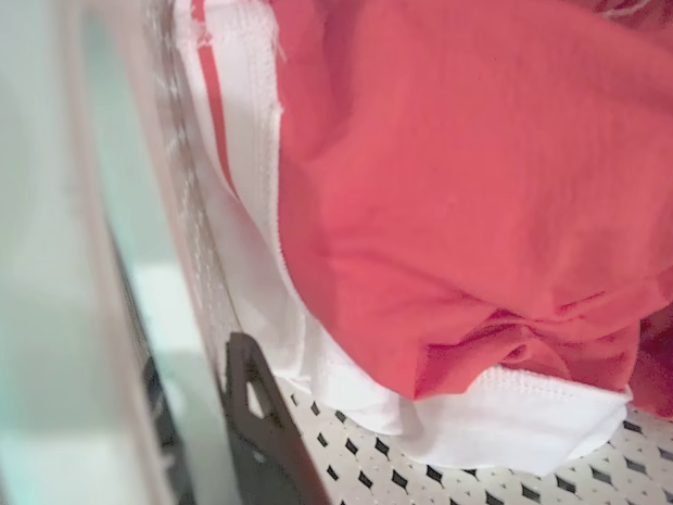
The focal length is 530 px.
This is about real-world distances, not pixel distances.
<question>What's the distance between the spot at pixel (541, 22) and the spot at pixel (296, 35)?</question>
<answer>55 mm.</answer>
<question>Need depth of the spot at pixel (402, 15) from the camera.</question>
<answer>127 mm.</answer>
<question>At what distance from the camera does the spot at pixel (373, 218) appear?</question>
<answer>136 mm.</answer>
